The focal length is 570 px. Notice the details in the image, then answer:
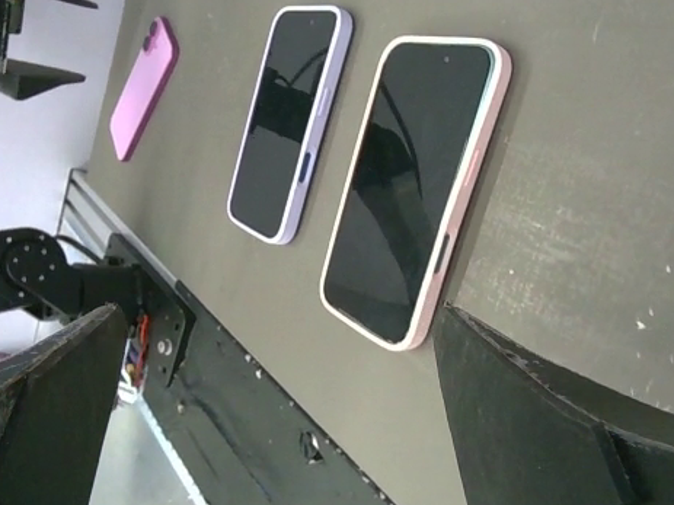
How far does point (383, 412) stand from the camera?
29.8cm

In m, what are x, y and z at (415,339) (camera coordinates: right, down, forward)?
(0.037, 0.041, 0.276)

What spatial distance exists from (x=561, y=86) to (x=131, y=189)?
1.498ft

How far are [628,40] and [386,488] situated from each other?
0.229 m

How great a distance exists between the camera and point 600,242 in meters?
0.225

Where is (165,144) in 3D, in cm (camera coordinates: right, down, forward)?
(-16.3, -10.2, 52.7)

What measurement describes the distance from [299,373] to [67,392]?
249 mm

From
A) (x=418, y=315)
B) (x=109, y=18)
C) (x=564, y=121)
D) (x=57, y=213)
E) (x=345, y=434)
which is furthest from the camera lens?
(x=57, y=213)

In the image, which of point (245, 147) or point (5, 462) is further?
point (245, 147)

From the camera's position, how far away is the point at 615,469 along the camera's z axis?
0.230 ft

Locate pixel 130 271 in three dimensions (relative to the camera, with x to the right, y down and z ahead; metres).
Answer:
(-0.186, 0.017, 0.500)

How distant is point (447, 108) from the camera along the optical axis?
26.8cm

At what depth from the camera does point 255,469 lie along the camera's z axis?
14.51 inches

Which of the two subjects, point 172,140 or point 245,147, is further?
point 172,140

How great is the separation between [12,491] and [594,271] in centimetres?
20.6

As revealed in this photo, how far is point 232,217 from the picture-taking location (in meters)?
0.401

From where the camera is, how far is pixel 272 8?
1.341 feet

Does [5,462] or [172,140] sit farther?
[172,140]

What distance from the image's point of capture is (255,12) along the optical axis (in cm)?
42.6

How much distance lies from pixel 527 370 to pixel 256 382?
29.9 centimetres

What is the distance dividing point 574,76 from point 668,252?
0.263 ft

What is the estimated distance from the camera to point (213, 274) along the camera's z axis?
1.438 ft

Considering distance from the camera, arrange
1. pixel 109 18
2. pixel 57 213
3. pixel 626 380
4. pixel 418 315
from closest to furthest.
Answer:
1. pixel 626 380
2. pixel 418 315
3. pixel 109 18
4. pixel 57 213
